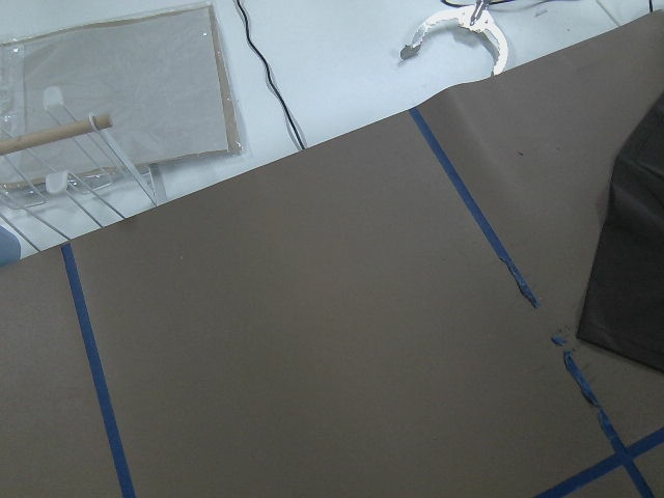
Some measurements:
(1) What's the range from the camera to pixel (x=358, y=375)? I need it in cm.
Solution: 44.7 cm
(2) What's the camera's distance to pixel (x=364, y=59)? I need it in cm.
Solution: 71.0 cm
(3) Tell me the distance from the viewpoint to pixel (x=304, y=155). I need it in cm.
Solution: 53.1 cm
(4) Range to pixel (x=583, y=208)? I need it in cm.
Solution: 50.5 cm
